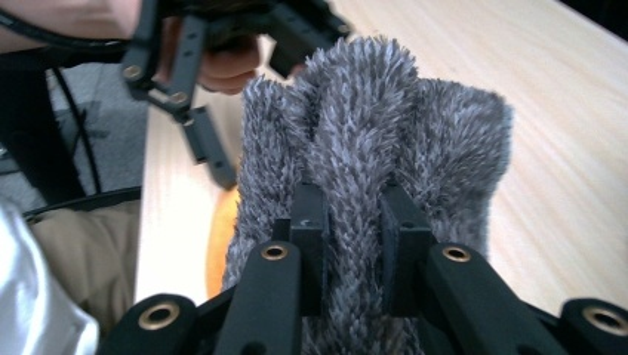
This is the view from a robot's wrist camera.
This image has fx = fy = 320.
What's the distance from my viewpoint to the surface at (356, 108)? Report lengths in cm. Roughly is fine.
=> 9 centimetres
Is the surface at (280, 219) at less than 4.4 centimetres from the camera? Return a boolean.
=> false
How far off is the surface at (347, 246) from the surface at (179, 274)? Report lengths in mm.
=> 179 millimetres
